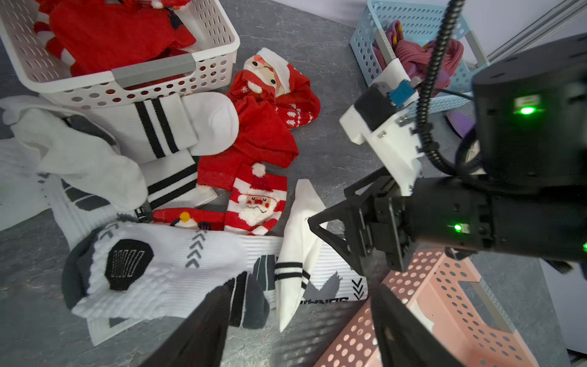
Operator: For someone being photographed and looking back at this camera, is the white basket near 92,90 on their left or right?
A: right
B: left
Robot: A
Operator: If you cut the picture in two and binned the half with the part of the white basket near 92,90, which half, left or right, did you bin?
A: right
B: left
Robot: B
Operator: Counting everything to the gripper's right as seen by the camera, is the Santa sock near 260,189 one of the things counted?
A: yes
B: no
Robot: B
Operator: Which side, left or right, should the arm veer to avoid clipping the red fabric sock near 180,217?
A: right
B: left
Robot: A
